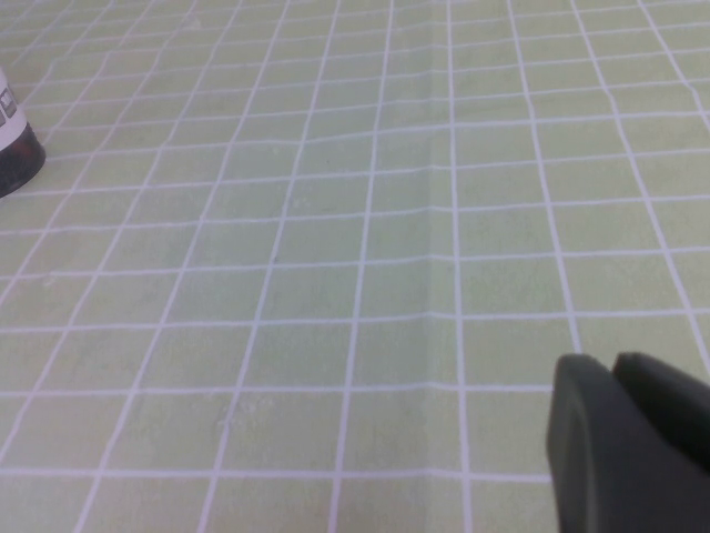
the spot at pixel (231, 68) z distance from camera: 20.5 inches
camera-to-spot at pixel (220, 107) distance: 18.8 inches
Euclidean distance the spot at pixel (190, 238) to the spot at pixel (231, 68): 8.0 inches
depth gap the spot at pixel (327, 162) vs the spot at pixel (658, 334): 5.3 inches
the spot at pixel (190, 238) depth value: 14.6 inches
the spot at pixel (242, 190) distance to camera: 15.6 inches
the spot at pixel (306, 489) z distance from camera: 9.7 inches
